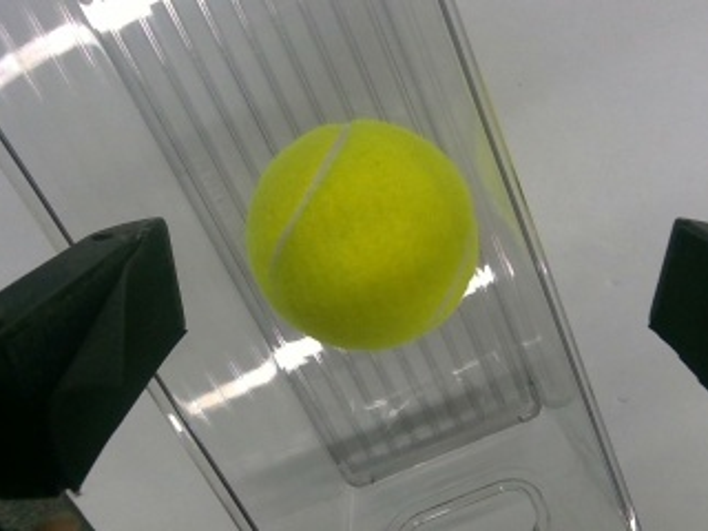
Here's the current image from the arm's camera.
Let me know the depth of the ball located at (361, 235).
[A] 115 millimetres
[B] 179 millimetres
Answer: A
I want to know how far the ball located at (361, 235) is from the spot at pixel (682, 392).
[A] 178 millimetres
[B] 73 millimetres
[C] 114 millimetres
Answer: A
The spot at pixel (642, 82) is how far from the camera?
[A] 42 millimetres
[B] 166 millimetres
[C] 84 millimetres
[D] 328 millimetres
Answer: B
Given 90 millimetres, is the spot at pixel (574, 454) nearer the camera than that?
[A] No
[B] Yes
Answer: A
depth of the spot at pixel (155, 271)
[A] 315 millimetres
[B] 619 millimetres
[C] 160 millimetres
[D] 81 millimetres
Answer: D
Not the pixel distance, the real one: how far is the spot at pixel (476, 445) from the spot at pixel (155, 271)?
[A] 1796 millimetres
[B] 172 millimetres
[C] 376 millimetres
[D] 822 millimetres
Answer: B
Tell me which of the spot at pixel (633, 40) and the spot at pixel (476, 445) sits nearer to the lens.
[A] the spot at pixel (633, 40)
[B] the spot at pixel (476, 445)
Answer: A
Measure the spot at pixel (633, 40) to the spot at pixel (379, 390), straight line.
[A] 78 millimetres
[B] 164 millimetres
Answer: B
